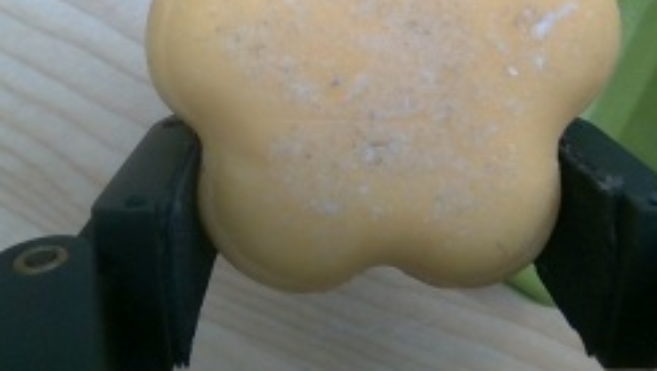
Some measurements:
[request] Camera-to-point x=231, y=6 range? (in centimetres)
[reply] 6.7
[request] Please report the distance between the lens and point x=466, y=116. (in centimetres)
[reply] 7.4
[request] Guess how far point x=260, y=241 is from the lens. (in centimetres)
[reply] 7.7
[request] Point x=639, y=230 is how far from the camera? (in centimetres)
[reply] 6.8
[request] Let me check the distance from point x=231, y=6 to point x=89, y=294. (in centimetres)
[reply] 3.6
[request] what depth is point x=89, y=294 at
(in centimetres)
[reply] 6.3
